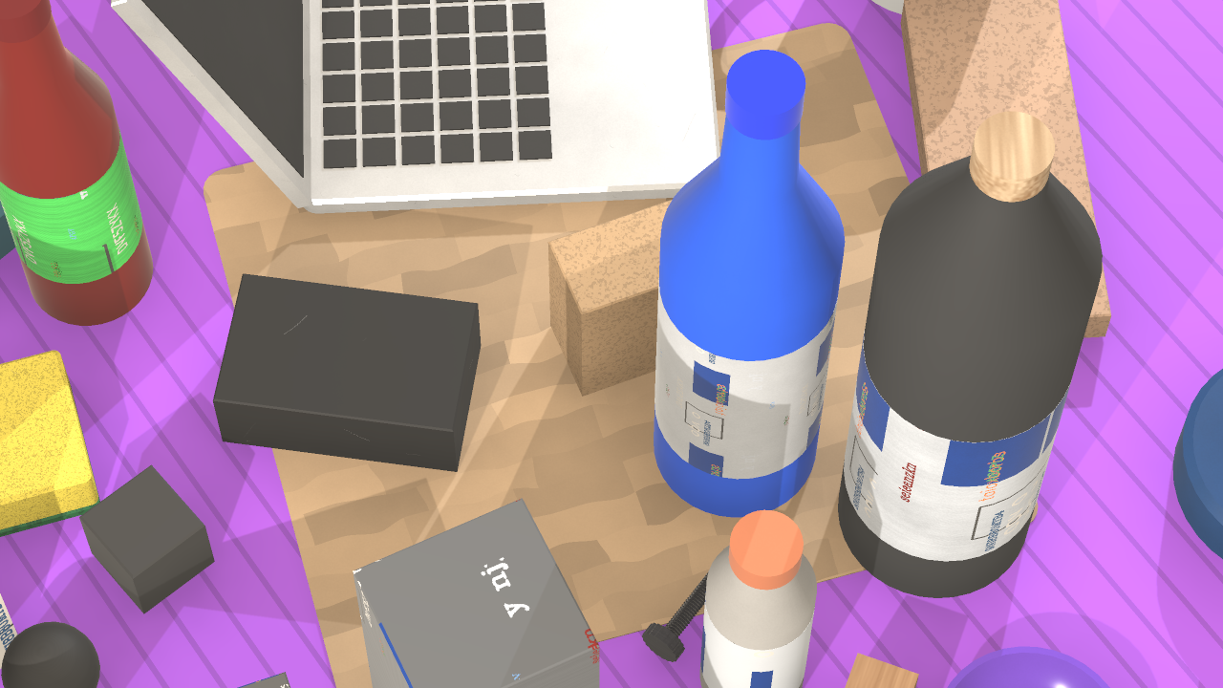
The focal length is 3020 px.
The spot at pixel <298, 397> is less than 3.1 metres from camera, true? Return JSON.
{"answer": true}
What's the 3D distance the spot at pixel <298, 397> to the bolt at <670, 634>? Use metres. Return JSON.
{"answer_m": 0.2}
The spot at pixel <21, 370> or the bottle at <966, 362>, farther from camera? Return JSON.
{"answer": "spot at pixel <21, 370>"}
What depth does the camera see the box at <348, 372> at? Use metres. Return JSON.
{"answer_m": 1.4}
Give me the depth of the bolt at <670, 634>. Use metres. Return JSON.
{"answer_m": 1.3}
